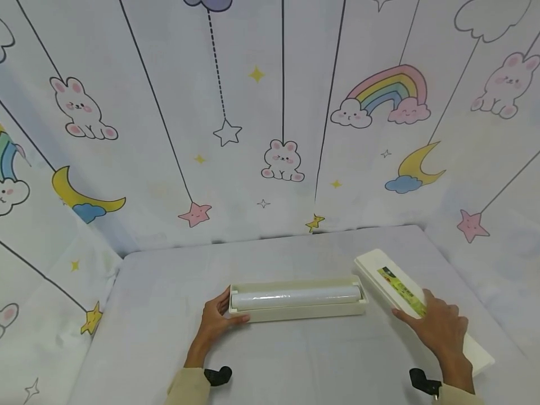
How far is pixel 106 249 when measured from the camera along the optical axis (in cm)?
74.8

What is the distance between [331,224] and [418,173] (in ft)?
1.037

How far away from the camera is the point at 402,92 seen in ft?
1.904

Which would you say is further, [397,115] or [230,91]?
[397,115]

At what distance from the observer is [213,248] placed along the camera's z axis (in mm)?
876

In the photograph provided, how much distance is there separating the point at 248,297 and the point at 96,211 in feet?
1.612

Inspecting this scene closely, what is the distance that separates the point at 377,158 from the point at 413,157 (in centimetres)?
9.9

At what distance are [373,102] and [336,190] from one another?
0.297 meters

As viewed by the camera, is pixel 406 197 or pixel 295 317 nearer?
pixel 295 317

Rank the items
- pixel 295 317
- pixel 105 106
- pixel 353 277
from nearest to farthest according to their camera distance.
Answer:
pixel 105 106, pixel 295 317, pixel 353 277

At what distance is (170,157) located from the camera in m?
0.636

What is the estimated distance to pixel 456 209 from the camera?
771 millimetres

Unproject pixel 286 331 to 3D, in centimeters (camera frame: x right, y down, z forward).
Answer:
(4.0, 35.9, 66.2)

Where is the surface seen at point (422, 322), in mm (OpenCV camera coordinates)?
(322, 281, 555)

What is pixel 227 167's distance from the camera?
69.1 cm

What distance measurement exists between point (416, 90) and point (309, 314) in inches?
25.36

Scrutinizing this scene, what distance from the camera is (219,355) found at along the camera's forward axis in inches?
23.97

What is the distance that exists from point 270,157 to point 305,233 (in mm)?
360

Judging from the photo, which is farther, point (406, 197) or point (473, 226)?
point (406, 197)

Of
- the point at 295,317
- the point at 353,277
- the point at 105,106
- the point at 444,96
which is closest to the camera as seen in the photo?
the point at 105,106

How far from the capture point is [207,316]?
2.073ft

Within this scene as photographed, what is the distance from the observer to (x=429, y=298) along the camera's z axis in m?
0.611

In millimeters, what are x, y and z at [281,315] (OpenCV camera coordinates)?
(29, 321, 677)
